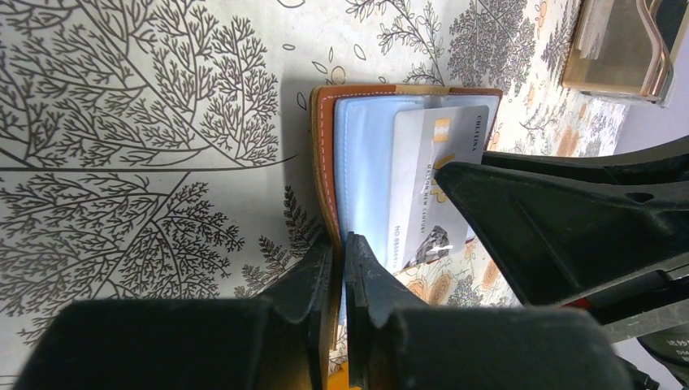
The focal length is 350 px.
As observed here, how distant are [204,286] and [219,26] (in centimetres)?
8.2

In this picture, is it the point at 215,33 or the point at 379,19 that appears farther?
the point at 379,19

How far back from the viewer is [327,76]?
129mm

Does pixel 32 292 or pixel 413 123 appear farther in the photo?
pixel 413 123

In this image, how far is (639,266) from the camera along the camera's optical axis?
0.442ft

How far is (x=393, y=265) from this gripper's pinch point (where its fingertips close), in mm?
45

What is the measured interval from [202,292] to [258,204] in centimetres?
3.5

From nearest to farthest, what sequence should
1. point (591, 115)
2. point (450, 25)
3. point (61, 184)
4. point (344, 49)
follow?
point (61, 184) < point (344, 49) < point (450, 25) < point (591, 115)

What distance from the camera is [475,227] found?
0.169 meters

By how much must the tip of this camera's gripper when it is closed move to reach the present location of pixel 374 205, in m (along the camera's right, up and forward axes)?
(0.015, 0.016, 0.003)

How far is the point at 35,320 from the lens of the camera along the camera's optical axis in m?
0.087

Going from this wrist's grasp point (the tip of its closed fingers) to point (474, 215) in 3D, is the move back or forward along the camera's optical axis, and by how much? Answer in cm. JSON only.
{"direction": "forward", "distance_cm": 1.9}

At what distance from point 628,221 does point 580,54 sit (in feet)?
0.779

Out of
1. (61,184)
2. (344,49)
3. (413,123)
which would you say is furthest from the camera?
(413,123)

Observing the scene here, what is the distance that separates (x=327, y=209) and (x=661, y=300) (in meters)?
0.139

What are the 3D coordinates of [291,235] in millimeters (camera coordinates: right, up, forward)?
(-22, -15, 139)

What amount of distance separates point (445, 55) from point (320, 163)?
10.1 centimetres

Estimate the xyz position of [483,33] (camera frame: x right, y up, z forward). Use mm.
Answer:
(79, 94, 198)

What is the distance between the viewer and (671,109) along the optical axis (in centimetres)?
60.6

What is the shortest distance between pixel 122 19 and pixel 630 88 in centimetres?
36.3

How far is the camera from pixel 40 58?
7.4cm

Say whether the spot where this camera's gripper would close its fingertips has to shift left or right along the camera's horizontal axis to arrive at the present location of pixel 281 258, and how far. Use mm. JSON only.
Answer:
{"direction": "left", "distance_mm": 24}

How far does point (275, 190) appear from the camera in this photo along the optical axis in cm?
12.7

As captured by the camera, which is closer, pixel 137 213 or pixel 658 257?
pixel 137 213

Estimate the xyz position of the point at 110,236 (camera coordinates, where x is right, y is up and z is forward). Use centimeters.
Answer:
(-6.3, -1.0, 9.3)

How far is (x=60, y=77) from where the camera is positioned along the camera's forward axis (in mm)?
77

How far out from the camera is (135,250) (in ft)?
0.324
